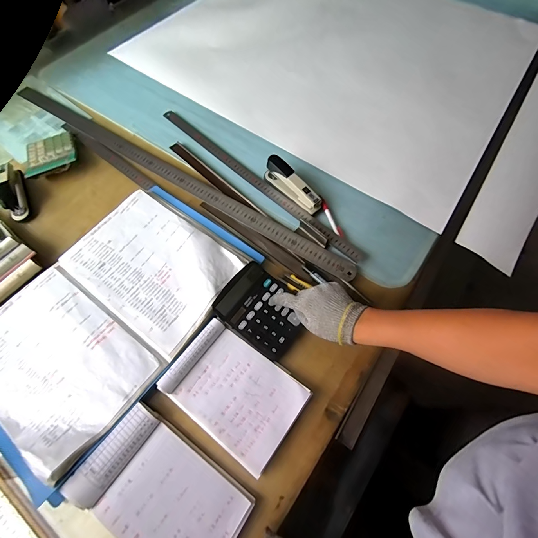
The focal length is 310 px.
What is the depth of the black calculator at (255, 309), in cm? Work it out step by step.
Edge pixels: (228, 282), (297, 339)
True size across the view: about 15.5 cm
Size in the image = sqrt((297 - 228)^2 + (339 - 282)^2) = 89 px
Distance = focal length * true size / size in the image = 310 * 15.5 / 89 = 54.0 cm
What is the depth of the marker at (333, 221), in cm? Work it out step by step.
Edge pixels: (322, 201), (342, 237)
True size across the view: about 8.4 cm
Size in the image = sqrt((342 - 322)^2 + (237 - 201)^2) = 41 px
Distance = focal length * true size / size in the image = 310 * 8.4 / 41 = 63.5 cm
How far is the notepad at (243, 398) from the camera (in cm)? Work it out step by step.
Edge pixels: (183, 351), (285, 436)
True size across the view: about 20.6 cm
Size in the image = sqrt((285 - 183)^2 + (436 - 351)^2) = 133 px
Distance = focal length * true size / size in the image = 310 * 20.6 / 133 = 48.0 cm
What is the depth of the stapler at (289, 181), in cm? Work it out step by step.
Edge pixels: (267, 160), (321, 209)
True size across the view: about 15.1 cm
Size in the image = sqrt((321 - 267)^2 + (209 - 160)^2) = 73 px
Distance = focal length * true size / size in the image = 310 * 15.1 / 73 = 64.1 cm
